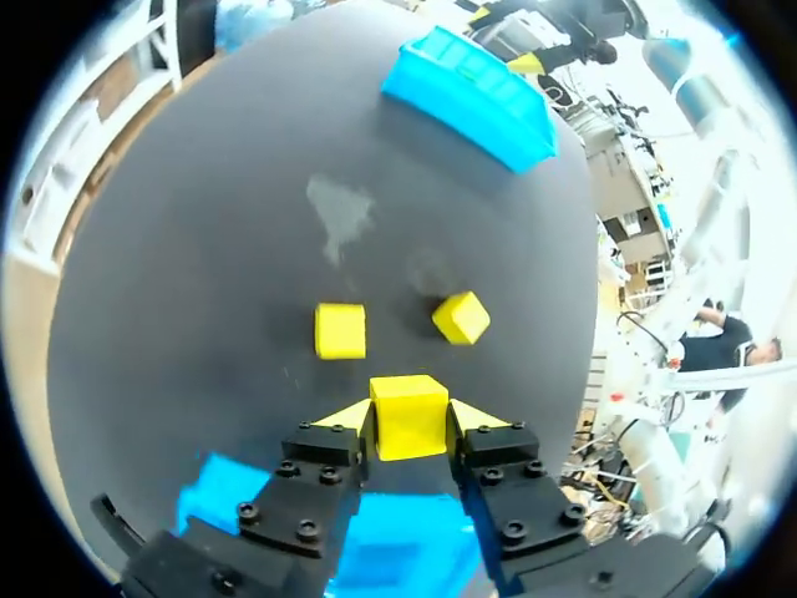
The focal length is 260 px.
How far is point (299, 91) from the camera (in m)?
0.19
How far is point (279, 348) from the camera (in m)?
0.17
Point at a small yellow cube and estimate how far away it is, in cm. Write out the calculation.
Location: (461, 318)
Opposite edges: (443, 335), (481, 304)
Span in pixels = √((481 − 443)² + (335 − 304)²) = 49 px
Physical span ≈ 4.1 cm
Depth = focal length × physical span / span in pixels = 260 × 4.1 / 49 = 21.8 cm
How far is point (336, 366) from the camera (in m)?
0.18
